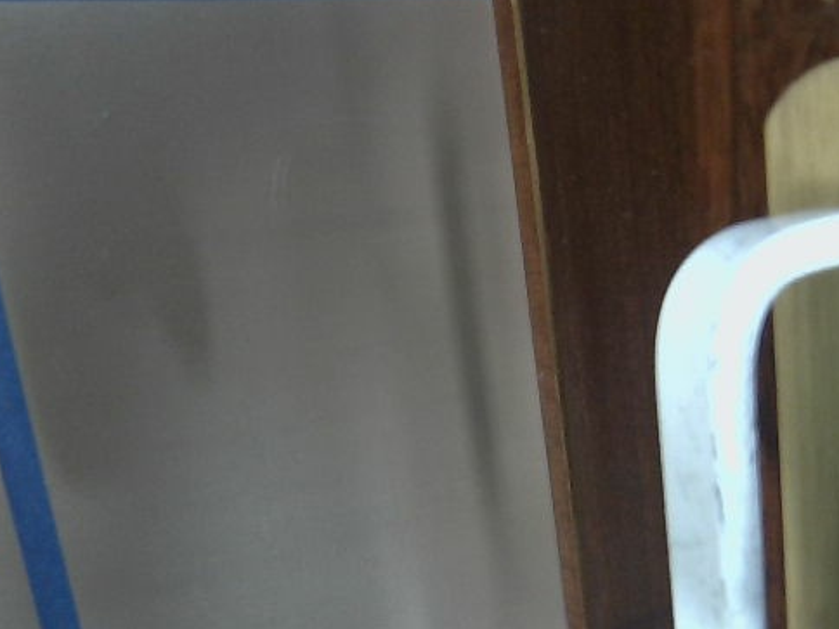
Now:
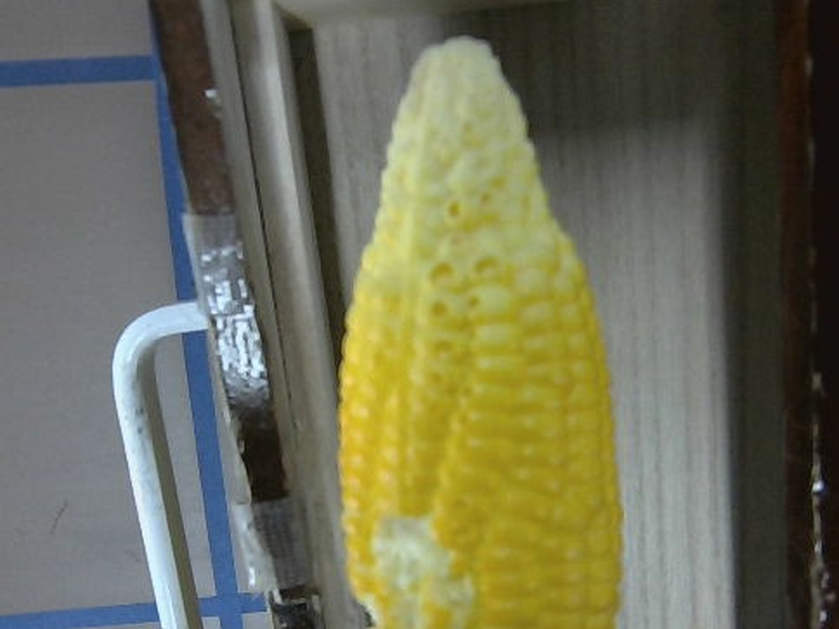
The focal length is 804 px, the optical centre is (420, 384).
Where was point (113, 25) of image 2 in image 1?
out of view
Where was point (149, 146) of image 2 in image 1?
out of view
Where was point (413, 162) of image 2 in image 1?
out of view
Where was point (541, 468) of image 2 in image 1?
out of view
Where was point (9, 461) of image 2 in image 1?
out of view
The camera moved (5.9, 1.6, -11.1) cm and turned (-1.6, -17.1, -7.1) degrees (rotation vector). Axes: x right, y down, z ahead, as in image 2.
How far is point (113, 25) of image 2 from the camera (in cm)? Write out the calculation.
In image 1: out of view, so can't triangulate
Estimated depth ≈ 32.6 cm
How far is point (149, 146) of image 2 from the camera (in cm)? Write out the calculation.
In image 1: out of view, so can't triangulate
Estimated depth ≈ 33.6 cm
